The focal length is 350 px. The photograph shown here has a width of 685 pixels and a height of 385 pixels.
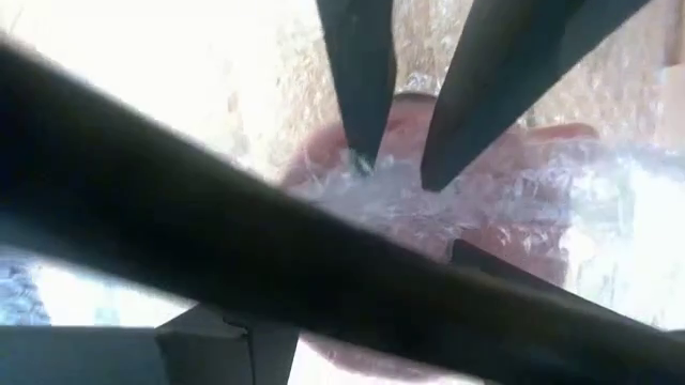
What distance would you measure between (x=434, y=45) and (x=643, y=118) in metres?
0.128

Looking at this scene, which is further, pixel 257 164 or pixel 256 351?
pixel 257 164

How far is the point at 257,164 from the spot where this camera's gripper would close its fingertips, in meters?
0.111

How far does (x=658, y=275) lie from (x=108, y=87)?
0.345 meters

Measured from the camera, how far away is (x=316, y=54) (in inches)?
7.28

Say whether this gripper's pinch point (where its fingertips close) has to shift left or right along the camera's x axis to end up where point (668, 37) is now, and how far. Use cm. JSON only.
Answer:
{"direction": "right", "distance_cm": 16.6}

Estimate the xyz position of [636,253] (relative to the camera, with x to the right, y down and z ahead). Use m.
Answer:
(0.182, 0.037, 0.213)

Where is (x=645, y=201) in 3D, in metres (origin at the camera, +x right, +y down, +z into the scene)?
(0.182, 0.004, 0.206)

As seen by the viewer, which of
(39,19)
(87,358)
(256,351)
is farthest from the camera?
(39,19)

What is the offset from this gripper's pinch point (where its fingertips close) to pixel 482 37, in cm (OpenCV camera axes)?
(1.7, -5.0, -4.0)

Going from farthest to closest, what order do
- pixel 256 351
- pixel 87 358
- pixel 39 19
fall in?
pixel 39 19 > pixel 256 351 > pixel 87 358

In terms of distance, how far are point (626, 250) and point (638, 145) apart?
6.5cm

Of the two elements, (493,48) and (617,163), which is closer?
(493,48)

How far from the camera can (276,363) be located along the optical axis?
73mm

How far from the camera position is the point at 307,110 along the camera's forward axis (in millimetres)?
191

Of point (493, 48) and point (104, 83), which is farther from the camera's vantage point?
point (104, 83)

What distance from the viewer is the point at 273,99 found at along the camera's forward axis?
0.189 meters

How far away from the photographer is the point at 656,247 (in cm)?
21.2

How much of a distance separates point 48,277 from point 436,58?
0.862ft

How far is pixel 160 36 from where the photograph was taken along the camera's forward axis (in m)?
0.181

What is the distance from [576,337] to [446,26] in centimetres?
17.2

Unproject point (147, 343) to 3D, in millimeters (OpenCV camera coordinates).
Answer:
(-19, 15, 34)

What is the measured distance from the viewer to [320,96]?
0.190 meters

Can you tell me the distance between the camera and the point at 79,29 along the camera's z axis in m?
0.179

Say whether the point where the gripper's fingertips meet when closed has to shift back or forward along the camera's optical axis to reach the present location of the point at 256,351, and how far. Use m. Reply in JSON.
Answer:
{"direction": "back", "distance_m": 0.049}

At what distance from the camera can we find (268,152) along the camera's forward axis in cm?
19.5
